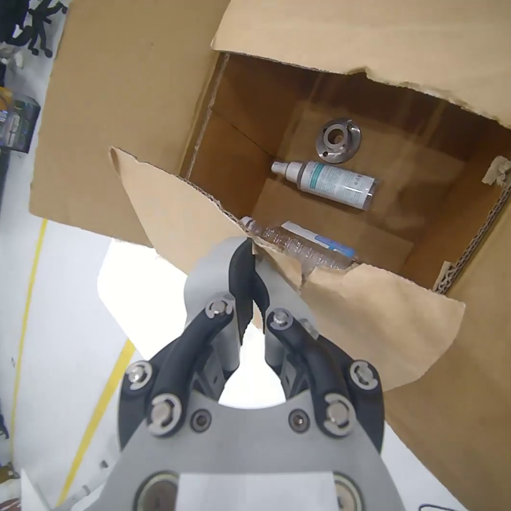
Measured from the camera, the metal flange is 11.5 inches away.
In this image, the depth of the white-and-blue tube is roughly 10.9 inches.
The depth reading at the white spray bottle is 11.0 inches.
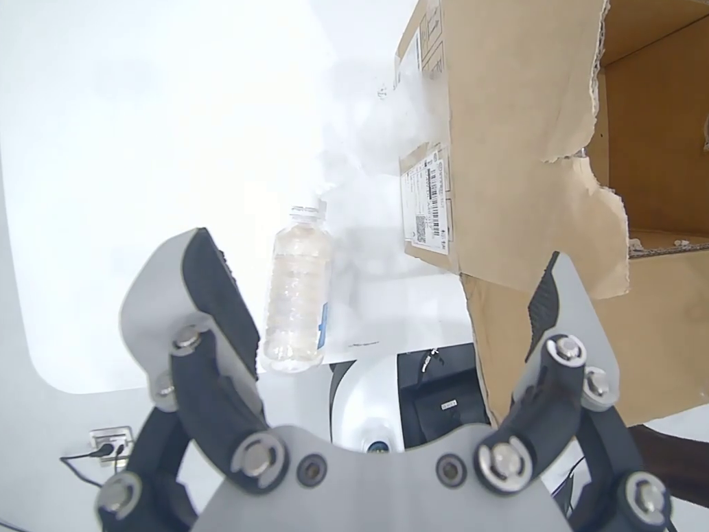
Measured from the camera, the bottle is 13.0 inches away.
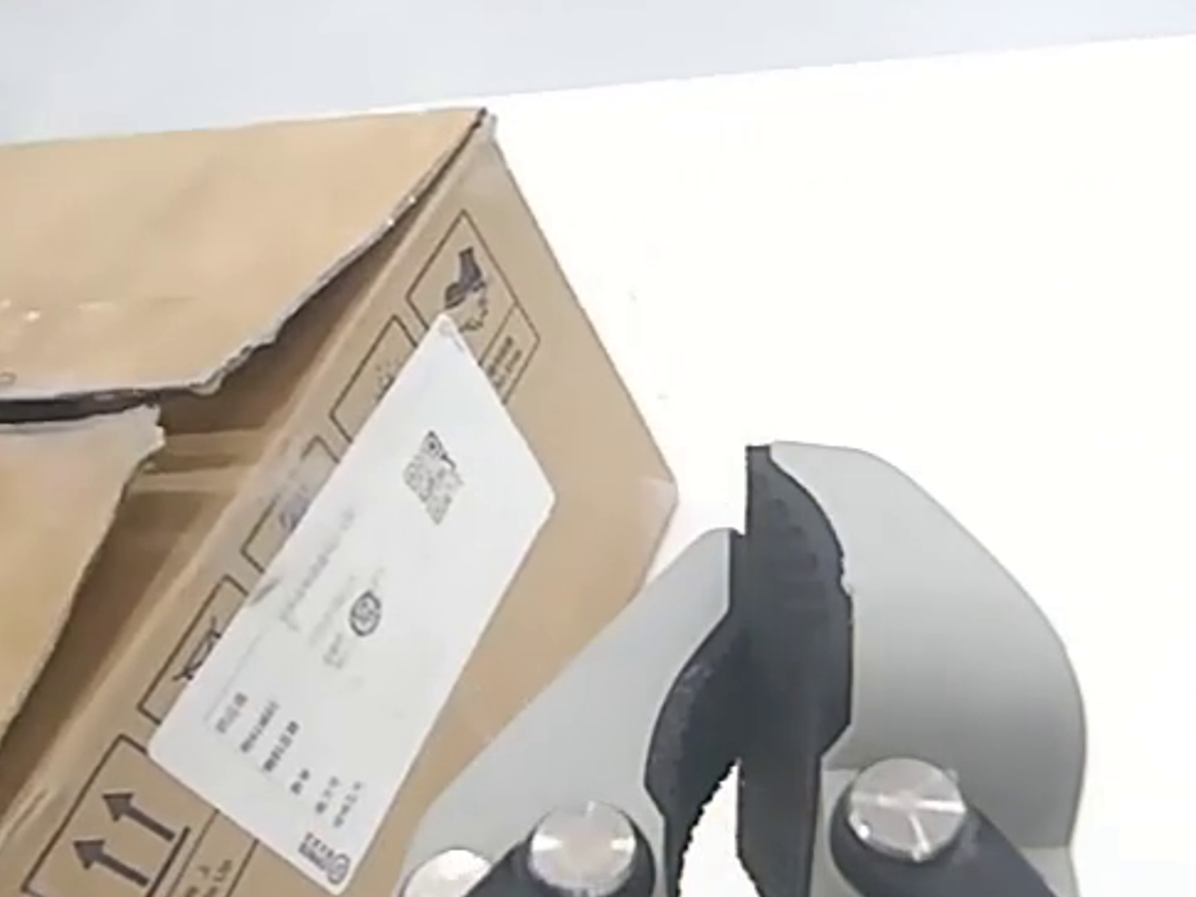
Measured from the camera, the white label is 11.2 inches away.
